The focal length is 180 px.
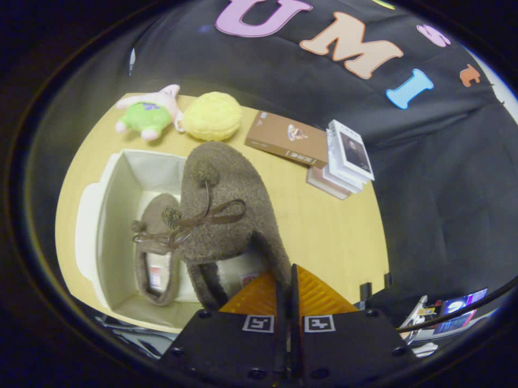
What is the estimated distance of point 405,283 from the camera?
70.4cm

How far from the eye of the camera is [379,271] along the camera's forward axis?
0.487 meters

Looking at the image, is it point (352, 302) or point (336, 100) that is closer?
point (352, 302)

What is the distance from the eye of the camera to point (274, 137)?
50.7 centimetres

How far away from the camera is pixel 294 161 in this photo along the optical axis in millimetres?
568

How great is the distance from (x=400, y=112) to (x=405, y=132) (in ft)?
0.598

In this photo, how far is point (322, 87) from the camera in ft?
1.979

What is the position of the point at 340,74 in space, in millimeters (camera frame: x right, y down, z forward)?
(298, -584, 511)

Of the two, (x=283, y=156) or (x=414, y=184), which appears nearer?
(x=283, y=156)

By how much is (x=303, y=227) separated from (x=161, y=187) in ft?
1.203

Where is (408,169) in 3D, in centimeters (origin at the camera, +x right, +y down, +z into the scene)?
(93.4, -19.4, 82.4)

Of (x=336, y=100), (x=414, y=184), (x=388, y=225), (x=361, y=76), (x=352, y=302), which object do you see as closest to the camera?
(x=352, y=302)

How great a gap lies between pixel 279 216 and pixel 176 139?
0.370 metres

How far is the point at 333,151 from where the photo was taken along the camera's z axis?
21.71 inches

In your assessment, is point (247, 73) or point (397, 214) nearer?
point (247, 73)

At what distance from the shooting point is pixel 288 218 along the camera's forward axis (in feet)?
1.500

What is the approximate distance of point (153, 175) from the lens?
27.8 centimetres

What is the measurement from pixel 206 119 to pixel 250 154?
0.579 feet

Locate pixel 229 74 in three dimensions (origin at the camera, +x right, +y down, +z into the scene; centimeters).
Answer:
(-15.6, -57.5, 57.2)

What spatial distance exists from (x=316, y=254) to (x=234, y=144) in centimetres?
42.4

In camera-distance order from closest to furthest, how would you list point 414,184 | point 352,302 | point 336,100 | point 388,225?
1. point 352,302
2. point 336,100
3. point 414,184
4. point 388,225

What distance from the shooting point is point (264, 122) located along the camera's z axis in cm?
53.8

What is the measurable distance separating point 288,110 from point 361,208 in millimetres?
614
